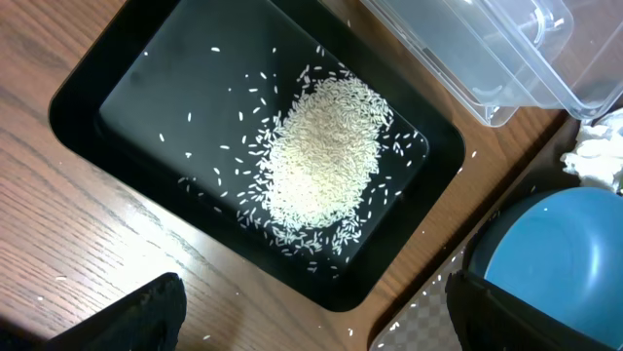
Along the camera's viewing axis, pixel (590, 73) is 242 mm out.
Looking through the camera, pixel (412, 246) is about 317 mm away.
The distance between the camera and pixel (121, 106) comes out to 243 mm.
Between pixel (337, 310) and pixel (138, 165), the distance is 203 mm.
